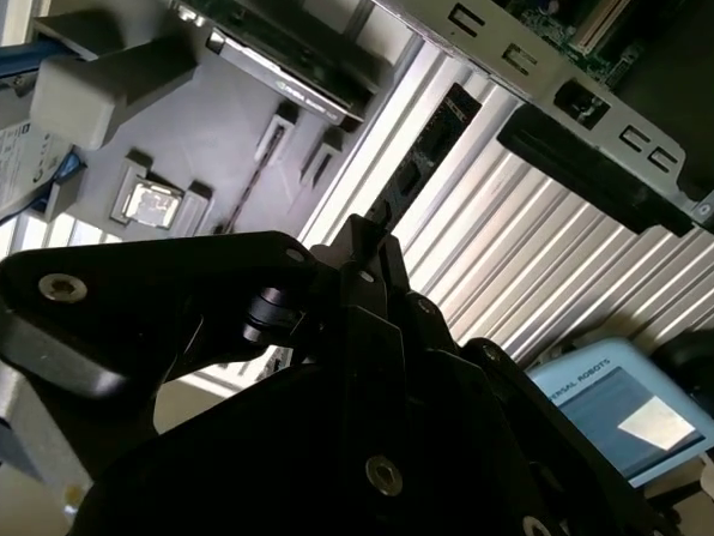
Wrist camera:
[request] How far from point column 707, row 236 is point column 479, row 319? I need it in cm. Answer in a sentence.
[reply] I'd say 19.3cm.
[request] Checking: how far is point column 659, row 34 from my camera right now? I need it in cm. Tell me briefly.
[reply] Maybe 29.5cm.
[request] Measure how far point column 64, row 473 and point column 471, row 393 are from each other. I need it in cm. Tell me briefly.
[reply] About 6.6cm.
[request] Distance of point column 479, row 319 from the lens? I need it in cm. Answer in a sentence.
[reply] Point column 479, row 319 sits about 42.7cm away.
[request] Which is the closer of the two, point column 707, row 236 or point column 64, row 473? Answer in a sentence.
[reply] Point column 64, row 473 is nearer the lens.
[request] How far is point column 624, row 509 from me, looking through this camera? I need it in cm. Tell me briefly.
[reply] Somewhere near 8.3cm.
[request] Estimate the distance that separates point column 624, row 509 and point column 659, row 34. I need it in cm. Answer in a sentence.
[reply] My estimate is 31.6cm.
